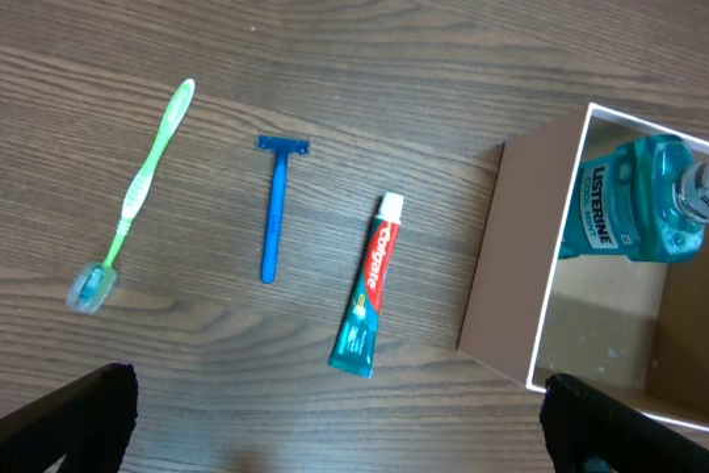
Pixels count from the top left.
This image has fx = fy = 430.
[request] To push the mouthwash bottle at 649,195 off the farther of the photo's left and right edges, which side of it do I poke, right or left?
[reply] Right.
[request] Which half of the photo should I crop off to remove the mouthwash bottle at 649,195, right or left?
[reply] Right.
